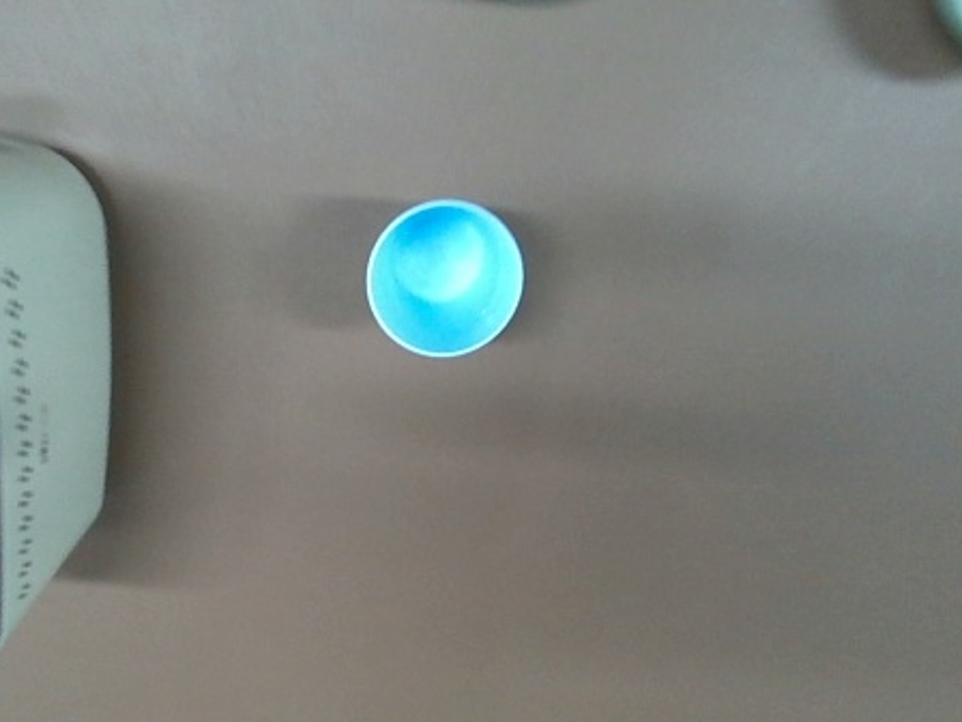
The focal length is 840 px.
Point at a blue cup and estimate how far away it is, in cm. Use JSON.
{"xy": [445, 271], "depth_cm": 47.2}
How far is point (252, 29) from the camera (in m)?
0.445
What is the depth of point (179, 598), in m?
0.589
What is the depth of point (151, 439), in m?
0.542
